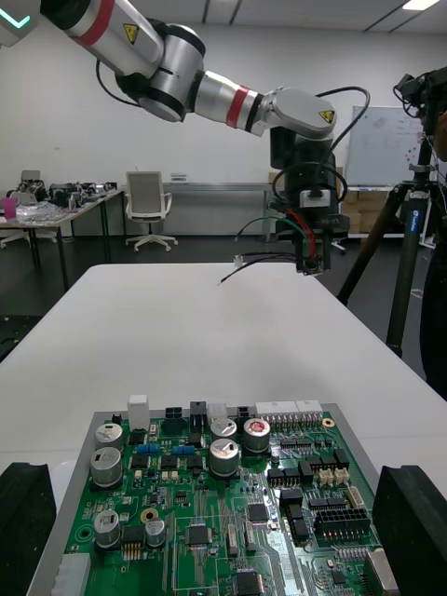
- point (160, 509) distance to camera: 0.20 m
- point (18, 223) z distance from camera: 2.32 m
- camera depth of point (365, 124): 4.12 m
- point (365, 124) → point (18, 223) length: 3.76 m
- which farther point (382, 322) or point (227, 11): point (227, 11)
